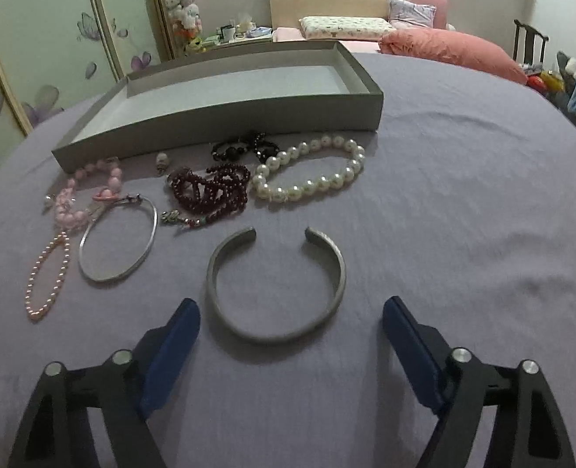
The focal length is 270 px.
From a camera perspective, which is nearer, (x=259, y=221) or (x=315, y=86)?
(x=259, y=221)

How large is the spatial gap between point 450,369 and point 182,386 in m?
0.11

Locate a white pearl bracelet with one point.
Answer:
(311, 185)

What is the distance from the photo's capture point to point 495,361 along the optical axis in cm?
9.1

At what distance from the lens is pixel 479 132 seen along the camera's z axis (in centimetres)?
20.5

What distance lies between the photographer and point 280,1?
1.44m

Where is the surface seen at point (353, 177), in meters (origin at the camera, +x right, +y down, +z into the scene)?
(0.043, -0.037, 0.170)

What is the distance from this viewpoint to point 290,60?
0.31 metres

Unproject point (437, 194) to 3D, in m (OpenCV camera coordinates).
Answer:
(0.098, -0.026, 0.157)

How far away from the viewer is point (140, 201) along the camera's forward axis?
0.568ft

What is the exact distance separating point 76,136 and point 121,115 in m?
0.07

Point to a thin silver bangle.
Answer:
(118, 275)

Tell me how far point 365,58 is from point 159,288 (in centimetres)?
40.6

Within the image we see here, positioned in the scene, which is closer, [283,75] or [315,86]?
[315,86]

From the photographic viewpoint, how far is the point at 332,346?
10.9 cm

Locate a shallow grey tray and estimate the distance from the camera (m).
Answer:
(223, 130), 0.198 m

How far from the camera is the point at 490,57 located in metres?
0.77

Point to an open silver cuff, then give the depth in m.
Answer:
[276,334], 0.114 m

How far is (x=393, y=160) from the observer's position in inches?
7.09

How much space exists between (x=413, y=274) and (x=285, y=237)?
71mm

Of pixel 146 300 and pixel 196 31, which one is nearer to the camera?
pixel 146 300
